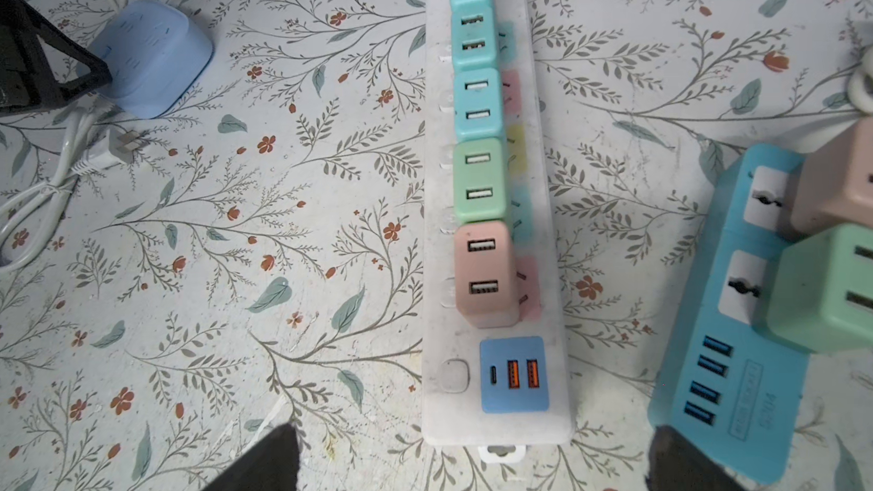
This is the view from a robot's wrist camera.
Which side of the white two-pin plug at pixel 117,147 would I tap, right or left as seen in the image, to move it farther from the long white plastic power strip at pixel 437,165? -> Right.
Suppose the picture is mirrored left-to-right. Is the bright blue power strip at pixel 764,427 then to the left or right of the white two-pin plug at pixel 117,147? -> Left.
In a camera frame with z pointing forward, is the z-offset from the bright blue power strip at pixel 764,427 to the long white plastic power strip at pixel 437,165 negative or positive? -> Positive.
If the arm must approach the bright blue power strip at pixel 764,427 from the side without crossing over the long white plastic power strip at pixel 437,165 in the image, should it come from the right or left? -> Right.
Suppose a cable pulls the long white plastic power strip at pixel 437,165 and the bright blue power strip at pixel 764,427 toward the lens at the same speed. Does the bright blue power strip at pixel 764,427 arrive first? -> Yes.
